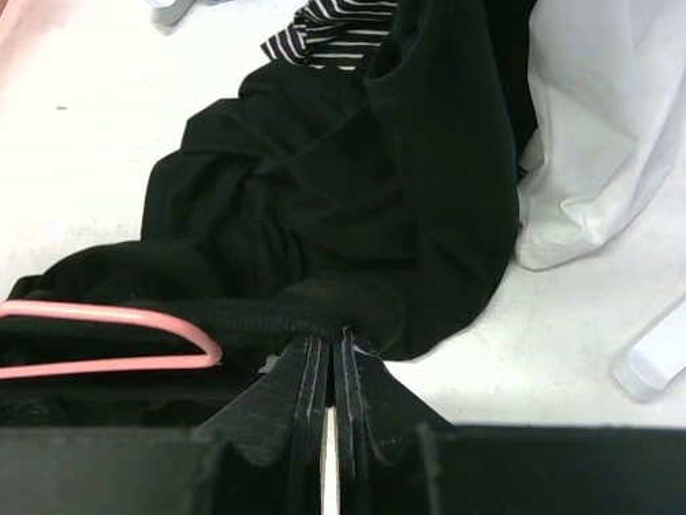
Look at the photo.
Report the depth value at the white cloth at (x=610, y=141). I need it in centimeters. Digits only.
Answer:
32.2
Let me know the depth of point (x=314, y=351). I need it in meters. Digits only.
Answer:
0.116
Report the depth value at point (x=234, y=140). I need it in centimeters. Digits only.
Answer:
41.1
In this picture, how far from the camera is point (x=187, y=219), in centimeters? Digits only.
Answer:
44.4
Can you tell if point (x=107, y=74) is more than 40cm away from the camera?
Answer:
Yes
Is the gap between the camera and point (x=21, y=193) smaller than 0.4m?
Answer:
No
